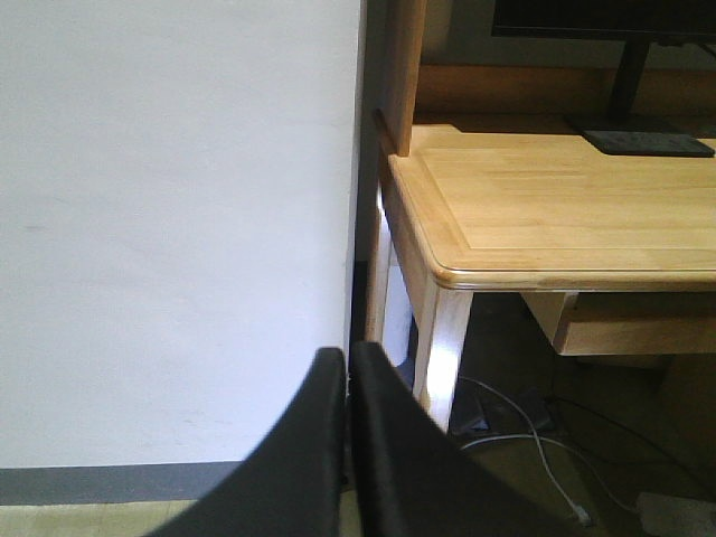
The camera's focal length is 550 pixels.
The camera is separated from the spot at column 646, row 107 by 100.4 centimeters.
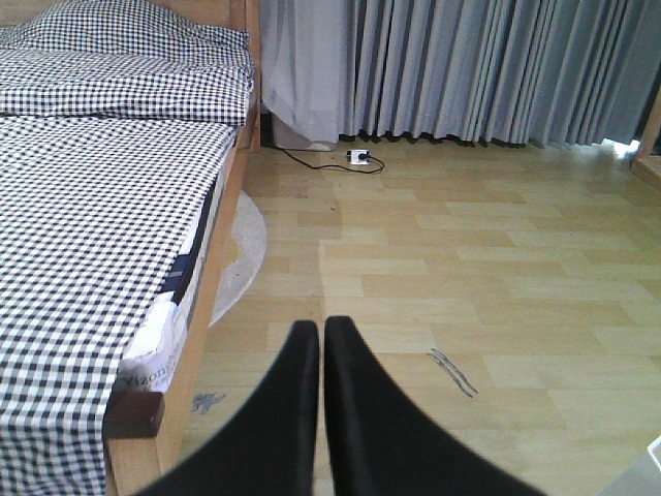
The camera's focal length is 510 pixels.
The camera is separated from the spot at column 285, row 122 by 266.9 centimeters.
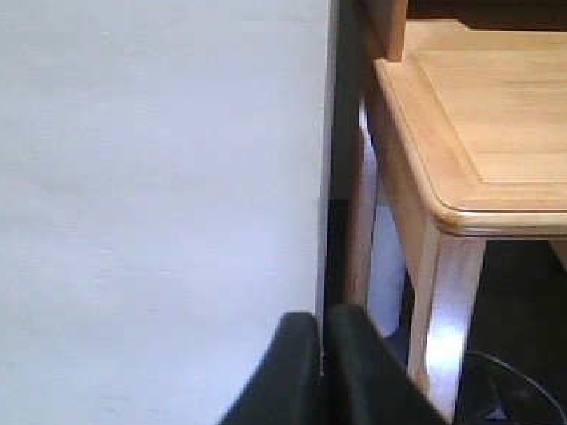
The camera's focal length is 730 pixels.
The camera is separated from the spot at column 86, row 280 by 91.2 centimeters.
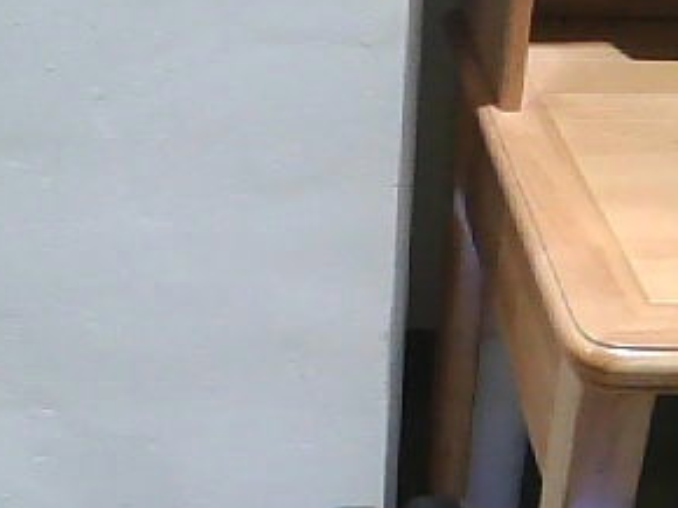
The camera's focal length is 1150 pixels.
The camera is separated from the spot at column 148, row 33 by 74.6 centimeters.
